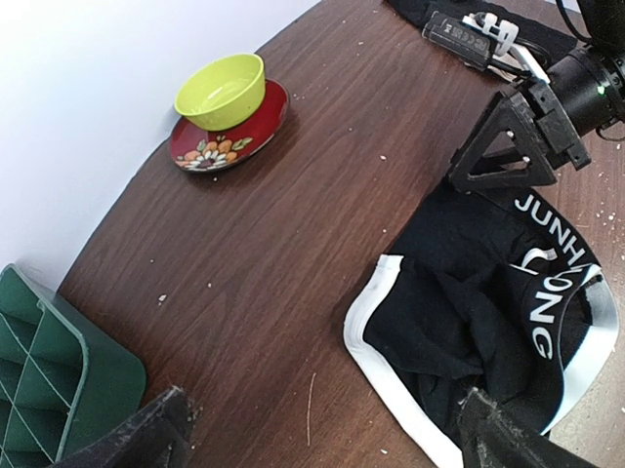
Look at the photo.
The black cloth at [452, 327] would vanish from the frame earliest under a pan in which direction, right or left? Left.
Should a rope on the red plate at [200, 150] be pulled leftwards to centre it in the frame? No.
